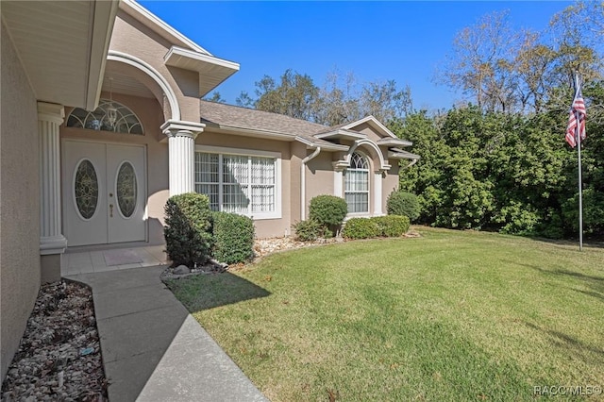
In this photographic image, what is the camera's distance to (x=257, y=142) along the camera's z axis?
1111 cm

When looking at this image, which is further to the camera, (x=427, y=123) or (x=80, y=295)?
(x=427, y=123)

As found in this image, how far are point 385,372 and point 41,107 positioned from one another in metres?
7.14

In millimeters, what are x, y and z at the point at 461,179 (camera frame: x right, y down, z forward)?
(7794, -1035, 15320)

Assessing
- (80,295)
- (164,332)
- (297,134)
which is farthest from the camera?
(297,134)

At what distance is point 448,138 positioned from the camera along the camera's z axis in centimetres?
1709

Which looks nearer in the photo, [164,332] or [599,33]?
[164,332]

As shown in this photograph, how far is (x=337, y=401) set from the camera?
2.72 meters

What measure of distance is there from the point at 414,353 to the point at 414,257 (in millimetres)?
5457

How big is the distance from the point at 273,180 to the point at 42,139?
697cm

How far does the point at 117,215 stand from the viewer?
9.17m

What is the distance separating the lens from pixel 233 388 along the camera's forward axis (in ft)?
9.32

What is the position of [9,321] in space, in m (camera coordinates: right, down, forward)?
(-2.99, 1.23, 3.22)

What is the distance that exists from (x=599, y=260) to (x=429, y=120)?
12.5 m

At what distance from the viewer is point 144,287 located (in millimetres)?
5648

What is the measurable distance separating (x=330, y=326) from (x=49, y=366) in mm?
3150

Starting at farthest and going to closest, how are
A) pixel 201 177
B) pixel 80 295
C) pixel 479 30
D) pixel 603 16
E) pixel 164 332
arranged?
pixel 479 30
pixel 603 16
pixel 201 177
pixel 80 295
pixel 164 332

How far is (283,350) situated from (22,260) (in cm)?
342

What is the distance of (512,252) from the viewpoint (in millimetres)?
9406

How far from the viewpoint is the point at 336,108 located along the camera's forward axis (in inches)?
1298

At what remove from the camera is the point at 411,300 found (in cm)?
519

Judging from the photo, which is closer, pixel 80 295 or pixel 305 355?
pixel 305 355

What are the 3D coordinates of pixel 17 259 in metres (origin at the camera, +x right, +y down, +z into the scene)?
(-3.29, 0.67, 3.64)
